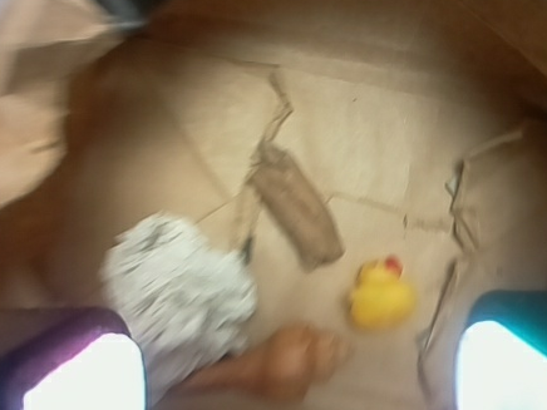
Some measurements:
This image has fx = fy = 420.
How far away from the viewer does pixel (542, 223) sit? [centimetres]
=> 21 centimetres
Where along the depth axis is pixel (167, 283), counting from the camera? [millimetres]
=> 170 millimetres
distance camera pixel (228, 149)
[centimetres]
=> 21 centimetres
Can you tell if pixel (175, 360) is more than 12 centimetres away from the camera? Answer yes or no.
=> Yes
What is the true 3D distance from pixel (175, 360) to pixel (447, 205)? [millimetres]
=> 150 millimetres
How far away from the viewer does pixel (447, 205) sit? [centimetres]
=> 21 centimetres
